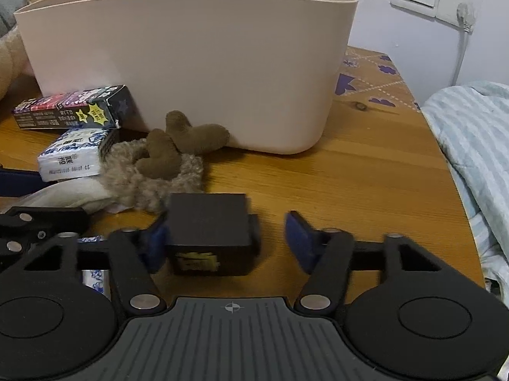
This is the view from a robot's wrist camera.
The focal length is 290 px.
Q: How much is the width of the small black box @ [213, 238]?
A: Looks like 4 centimeters.
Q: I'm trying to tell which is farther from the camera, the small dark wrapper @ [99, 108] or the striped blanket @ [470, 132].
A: The striped blanket, it's more distant.
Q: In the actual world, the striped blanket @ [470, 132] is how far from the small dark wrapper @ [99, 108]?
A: About 36 centimeters, straight-line.
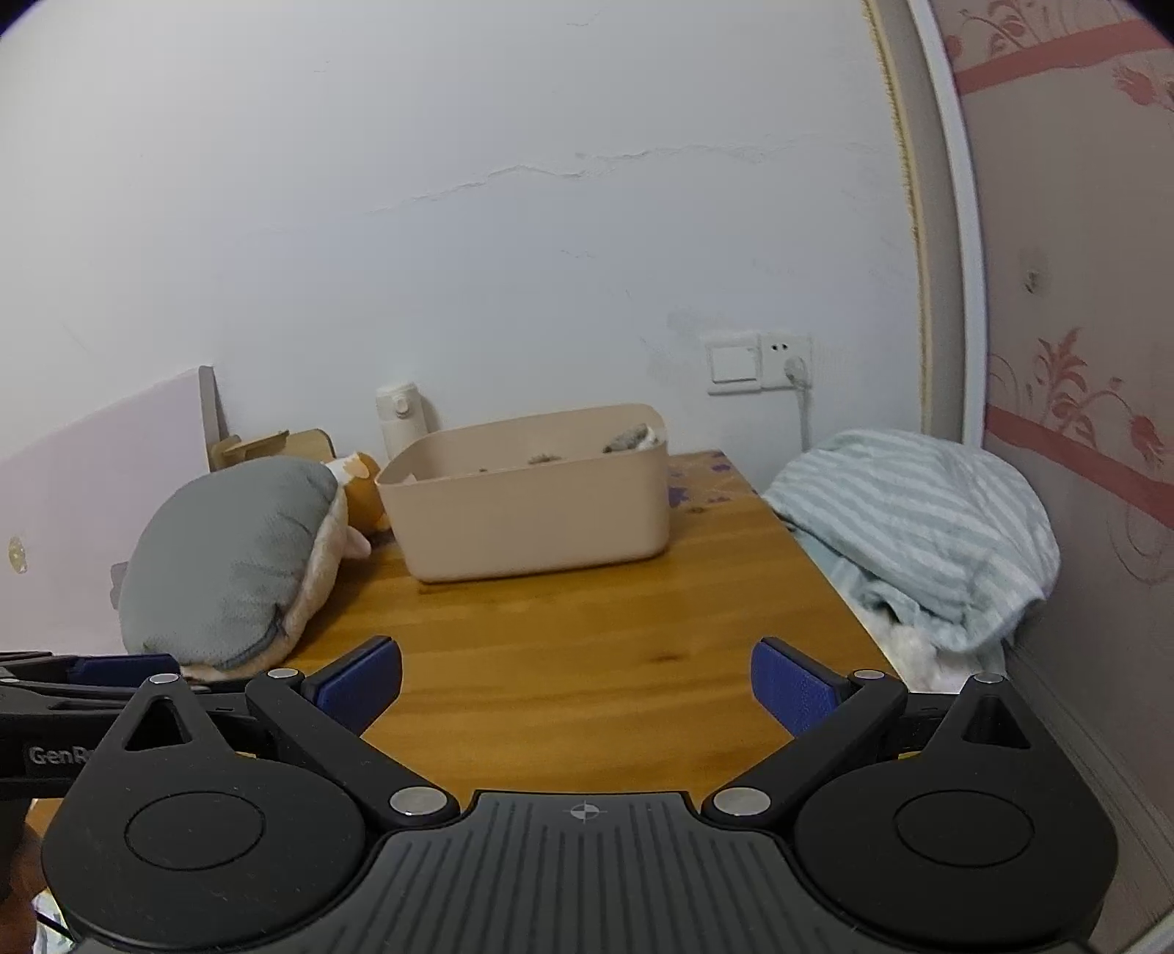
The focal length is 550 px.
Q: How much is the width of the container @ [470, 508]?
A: Looks like 27 centimeters.
